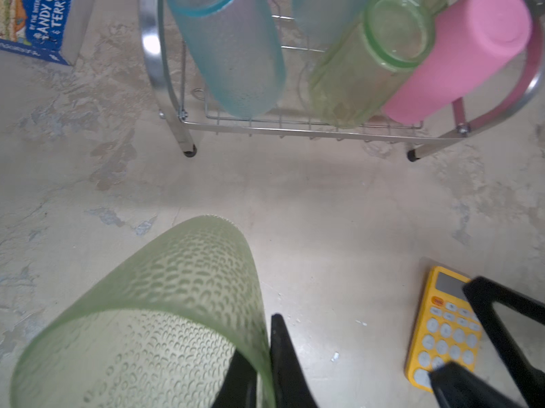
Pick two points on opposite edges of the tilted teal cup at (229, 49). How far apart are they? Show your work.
True size ~ 6.9 cm
Endpoints: (196, 65), (277, 29)
Size in pixels = sqrt((277 - 196)**2 + (65 - 29)**2) = 89 px
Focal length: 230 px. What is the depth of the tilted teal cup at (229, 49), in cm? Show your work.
Distance = focal length * true size / size in pixels = 230 * 6.9 / 89 = 17.8 cm
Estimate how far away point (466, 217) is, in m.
0.332
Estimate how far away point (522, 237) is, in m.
0.343
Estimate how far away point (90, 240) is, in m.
0.248
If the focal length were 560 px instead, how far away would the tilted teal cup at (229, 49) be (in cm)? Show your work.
Distance = focal length * true size / size in pixels = 560 * 6.9 / 89 = 43.4 cm
